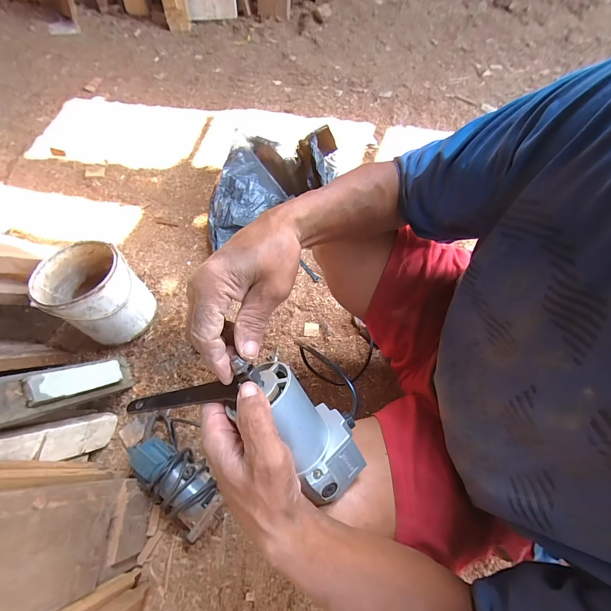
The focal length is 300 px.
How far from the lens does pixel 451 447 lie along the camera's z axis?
0.342m

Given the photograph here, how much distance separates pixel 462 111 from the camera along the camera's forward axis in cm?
116.3

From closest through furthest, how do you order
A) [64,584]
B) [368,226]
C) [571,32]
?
[368,226] → [64,584] → [571,32]

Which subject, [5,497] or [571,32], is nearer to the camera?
[5,497]

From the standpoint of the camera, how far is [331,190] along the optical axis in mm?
315

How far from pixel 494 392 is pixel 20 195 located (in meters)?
1.314

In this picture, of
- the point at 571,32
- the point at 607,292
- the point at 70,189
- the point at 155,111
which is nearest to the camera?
the point at 607,292

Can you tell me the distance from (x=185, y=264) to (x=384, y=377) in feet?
2.053

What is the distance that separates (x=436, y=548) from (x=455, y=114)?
1.368m

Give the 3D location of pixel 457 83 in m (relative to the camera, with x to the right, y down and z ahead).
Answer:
(0.628, -0.921, 1.247)

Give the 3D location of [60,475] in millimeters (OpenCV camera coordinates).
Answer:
(-413, 286, 509)

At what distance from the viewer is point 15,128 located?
1.126 metres

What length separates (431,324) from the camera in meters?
0.449

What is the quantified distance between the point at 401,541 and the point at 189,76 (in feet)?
5.219

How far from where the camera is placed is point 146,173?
1.027 metres

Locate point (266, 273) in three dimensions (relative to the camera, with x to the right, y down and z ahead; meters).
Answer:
(-0.031, -0.025, 0.236)

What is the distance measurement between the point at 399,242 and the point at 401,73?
4.118ft

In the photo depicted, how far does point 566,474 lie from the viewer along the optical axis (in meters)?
0.220

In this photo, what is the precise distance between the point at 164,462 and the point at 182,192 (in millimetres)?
806

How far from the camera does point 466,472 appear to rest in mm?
311

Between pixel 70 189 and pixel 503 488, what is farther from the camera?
pixel 70 189

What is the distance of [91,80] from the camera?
1.218 metres

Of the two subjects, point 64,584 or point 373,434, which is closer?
point 373,434
